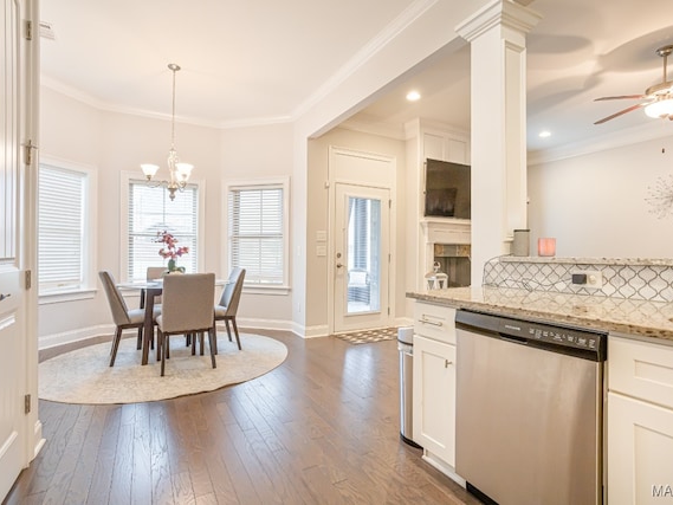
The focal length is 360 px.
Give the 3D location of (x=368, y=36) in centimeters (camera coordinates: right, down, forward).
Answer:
(29, -196, 322)

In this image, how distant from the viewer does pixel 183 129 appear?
529cm

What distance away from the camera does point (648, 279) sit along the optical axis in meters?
1.46

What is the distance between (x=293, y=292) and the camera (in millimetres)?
5135

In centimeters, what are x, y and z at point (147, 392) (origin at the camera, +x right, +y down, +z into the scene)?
(-151, 112, 291)

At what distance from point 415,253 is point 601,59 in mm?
3024

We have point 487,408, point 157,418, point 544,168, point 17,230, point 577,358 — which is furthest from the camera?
point 544,168

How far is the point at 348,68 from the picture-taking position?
3.76 m

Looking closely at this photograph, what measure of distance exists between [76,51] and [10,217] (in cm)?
280

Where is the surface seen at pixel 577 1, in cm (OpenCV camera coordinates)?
(184, -191, 265)

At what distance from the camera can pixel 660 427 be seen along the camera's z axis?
40.4 inches

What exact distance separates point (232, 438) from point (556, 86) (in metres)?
4.88

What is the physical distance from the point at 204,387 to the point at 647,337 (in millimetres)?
2949

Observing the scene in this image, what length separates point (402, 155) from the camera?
545 centimetres

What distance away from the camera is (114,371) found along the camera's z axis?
3.37 metres

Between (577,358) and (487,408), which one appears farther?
(487,408)

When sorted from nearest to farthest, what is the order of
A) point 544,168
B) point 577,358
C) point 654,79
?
point 577,358 < point 654,79 < point 544,168

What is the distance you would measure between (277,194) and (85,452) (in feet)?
12.6

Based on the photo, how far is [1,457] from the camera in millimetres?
1637

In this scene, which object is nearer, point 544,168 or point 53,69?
point 53,69

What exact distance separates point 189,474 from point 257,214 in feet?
13.0

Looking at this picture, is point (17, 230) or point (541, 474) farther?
point (17, 230)

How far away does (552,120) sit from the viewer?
5.19 meters
